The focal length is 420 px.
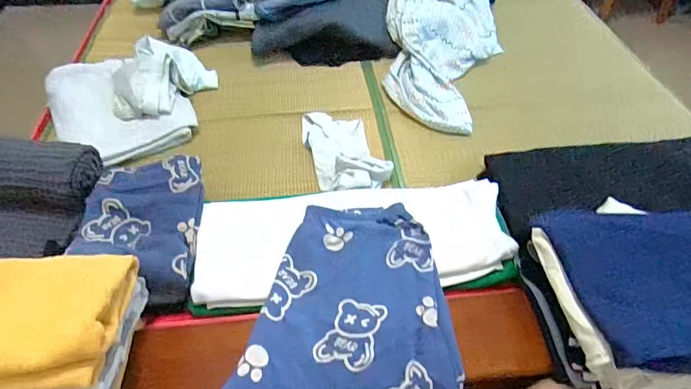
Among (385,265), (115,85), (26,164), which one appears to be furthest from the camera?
(115,85)

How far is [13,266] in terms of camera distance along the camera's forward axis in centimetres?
51.5

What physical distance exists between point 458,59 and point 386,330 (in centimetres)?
74.0

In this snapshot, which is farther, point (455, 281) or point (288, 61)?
point (288, 61)

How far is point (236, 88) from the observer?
1032 mm

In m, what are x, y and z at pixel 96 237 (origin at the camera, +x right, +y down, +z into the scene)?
(-0.384, 0.067, 0.654)

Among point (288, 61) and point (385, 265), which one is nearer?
point (385, 265)

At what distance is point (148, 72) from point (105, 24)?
0.504 meters

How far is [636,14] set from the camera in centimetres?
214.9

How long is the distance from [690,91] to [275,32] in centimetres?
212.5

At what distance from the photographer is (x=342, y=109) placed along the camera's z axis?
0.981m

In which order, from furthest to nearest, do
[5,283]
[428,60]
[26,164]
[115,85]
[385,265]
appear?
1. [428,60]
2. [115,85]
3. [26,164]
4. [385,265]
5. [5,283]

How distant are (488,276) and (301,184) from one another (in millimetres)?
384

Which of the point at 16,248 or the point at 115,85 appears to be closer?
the point at 16,248

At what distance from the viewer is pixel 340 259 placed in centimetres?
66.1

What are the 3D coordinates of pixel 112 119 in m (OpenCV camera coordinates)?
(-0.509, -0.162, 0.924)

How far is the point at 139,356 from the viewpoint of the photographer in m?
0.578

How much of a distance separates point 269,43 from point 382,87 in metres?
0.318

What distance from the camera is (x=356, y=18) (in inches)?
42.31

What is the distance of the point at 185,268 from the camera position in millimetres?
627

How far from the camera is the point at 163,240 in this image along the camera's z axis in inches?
25.84

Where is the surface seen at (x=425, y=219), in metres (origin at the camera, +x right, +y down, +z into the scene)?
(0.140, 0.043, 0.746)

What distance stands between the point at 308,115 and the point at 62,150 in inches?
18.67
